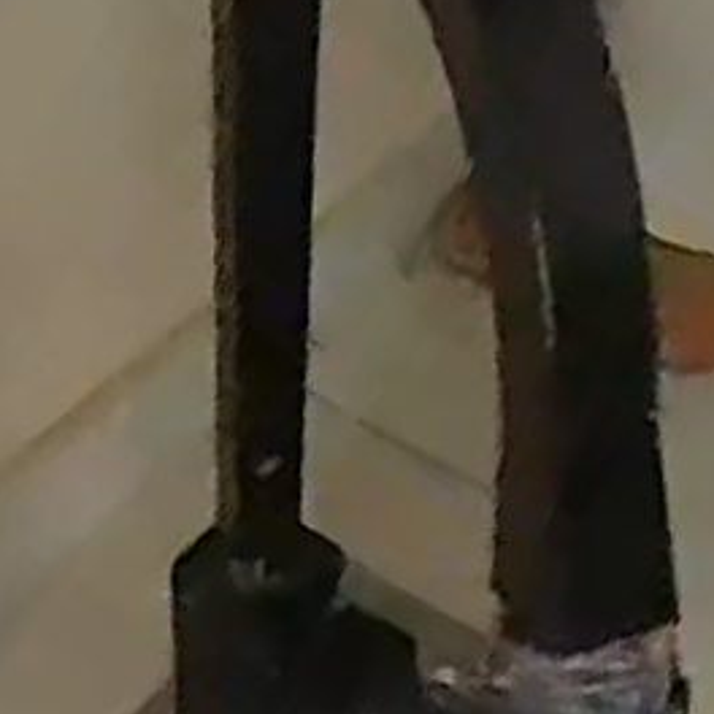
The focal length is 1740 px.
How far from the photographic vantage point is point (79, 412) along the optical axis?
2.286 ft

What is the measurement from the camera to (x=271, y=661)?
0.597m

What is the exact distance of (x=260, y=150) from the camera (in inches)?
18.31

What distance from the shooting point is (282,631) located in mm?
590

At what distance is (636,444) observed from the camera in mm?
308

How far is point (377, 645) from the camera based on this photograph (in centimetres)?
58.7

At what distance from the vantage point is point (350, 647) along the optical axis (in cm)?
58.8

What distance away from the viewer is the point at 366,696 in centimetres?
59.1
